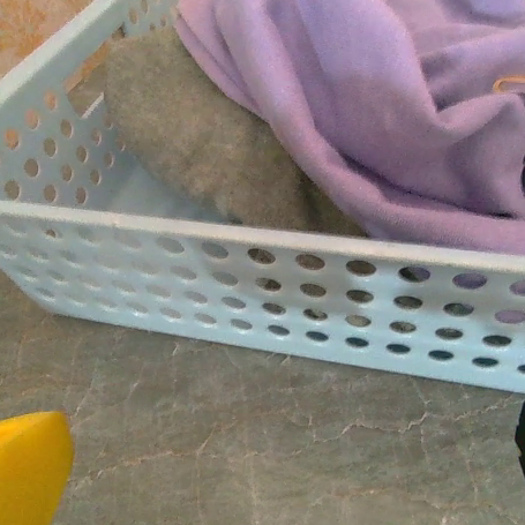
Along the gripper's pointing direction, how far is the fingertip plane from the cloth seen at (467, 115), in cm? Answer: About 5.0 centimeters, forward only.
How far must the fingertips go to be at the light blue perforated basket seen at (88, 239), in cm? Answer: 8.8 centimeters away.
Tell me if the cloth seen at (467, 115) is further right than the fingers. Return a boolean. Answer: true
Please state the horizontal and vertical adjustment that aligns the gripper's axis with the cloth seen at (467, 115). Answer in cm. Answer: You'd move 4.4 centimeters right and 5.4 centimeters up.
